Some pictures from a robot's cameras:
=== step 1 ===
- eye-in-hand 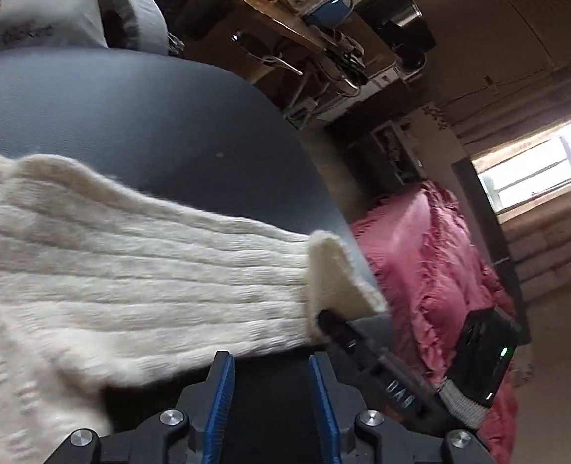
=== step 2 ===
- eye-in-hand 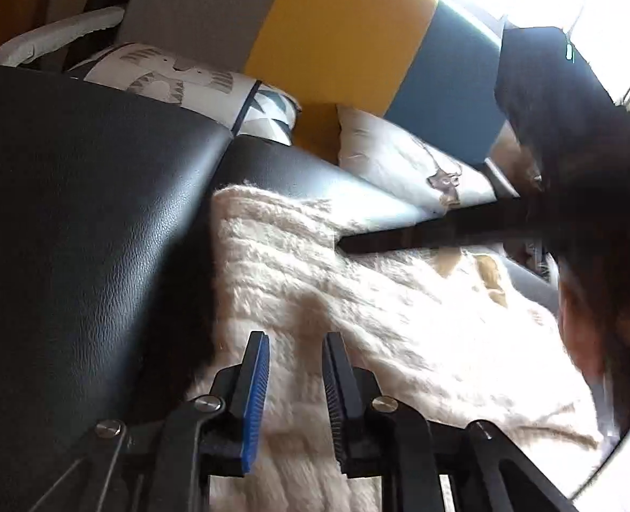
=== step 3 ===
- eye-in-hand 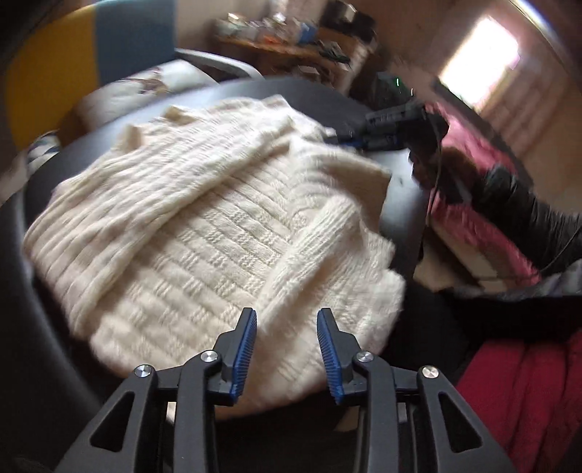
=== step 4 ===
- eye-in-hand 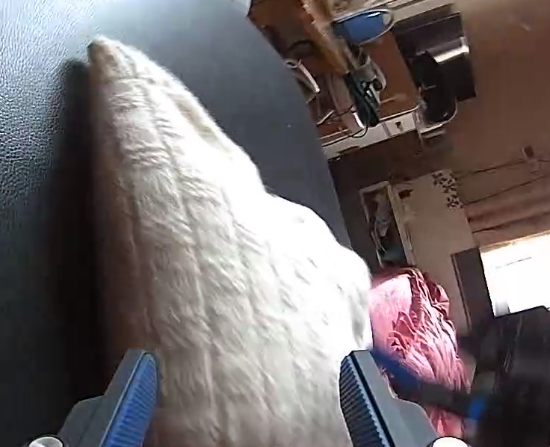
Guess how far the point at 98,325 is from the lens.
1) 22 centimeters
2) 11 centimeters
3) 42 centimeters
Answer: 1
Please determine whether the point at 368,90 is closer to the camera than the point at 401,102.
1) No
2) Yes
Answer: 2
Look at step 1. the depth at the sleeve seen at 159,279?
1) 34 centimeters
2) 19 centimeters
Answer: 2
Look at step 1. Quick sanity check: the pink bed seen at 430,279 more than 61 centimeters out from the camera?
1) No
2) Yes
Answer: 2
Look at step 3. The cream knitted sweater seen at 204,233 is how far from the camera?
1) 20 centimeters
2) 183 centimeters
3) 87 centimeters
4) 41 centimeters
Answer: 1
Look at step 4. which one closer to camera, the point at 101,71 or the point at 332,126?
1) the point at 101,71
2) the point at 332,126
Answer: 1
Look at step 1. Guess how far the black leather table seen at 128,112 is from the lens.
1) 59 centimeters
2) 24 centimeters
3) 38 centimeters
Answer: 2
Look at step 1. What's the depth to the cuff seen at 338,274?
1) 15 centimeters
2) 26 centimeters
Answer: 2
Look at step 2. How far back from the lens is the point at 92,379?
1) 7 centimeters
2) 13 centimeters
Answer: 2
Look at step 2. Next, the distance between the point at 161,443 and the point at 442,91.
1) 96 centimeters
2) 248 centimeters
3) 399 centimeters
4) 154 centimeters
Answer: 1
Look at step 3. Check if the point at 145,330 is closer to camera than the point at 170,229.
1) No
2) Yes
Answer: 2
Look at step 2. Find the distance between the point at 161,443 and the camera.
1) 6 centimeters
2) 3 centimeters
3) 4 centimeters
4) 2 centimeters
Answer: 1
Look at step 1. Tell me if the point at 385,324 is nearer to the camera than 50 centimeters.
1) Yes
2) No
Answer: 1
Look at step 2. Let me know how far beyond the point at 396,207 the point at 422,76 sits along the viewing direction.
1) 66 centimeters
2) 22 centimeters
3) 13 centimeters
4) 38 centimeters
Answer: 4
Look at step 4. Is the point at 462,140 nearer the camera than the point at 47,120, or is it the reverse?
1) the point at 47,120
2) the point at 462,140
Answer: 1
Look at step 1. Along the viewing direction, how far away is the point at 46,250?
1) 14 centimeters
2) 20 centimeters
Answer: 1
